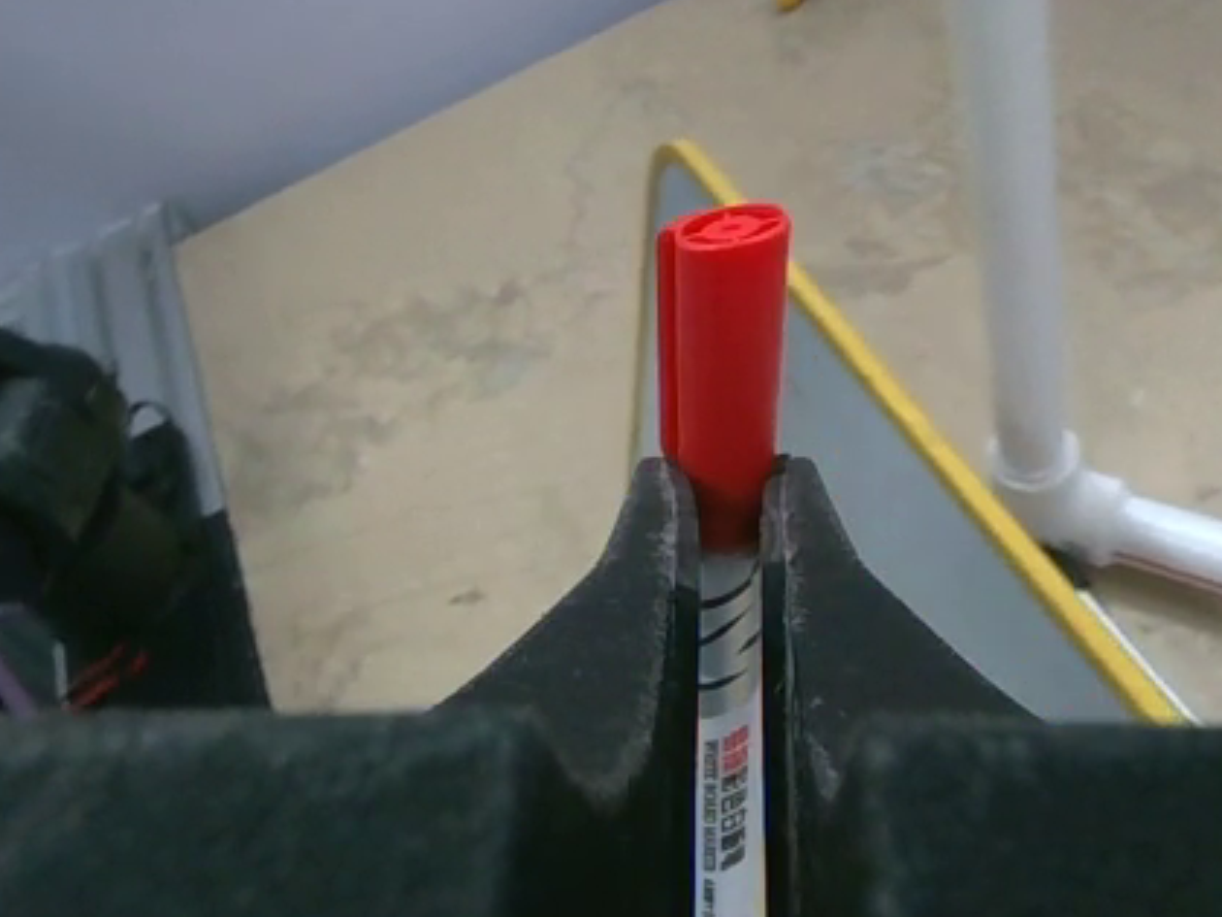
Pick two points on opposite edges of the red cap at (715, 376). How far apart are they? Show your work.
Actual span ≈ 1.3 cm
Edge pixels: (659, 376), (781, 376)
Span in pixels = 781 - 659 = 122 px
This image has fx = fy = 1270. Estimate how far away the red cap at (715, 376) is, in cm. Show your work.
Depth = focal length * actual span / span in pixels = 1270 * 1.3 / 122 = 13.5 cm
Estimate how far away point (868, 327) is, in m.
0.582
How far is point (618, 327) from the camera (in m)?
0.622
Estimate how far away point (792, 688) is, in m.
0.087
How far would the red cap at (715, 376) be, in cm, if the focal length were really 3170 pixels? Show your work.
Depth = focal length * actual span / span in pixels = 3170 * 1.3 / 122 = 33.8 cm
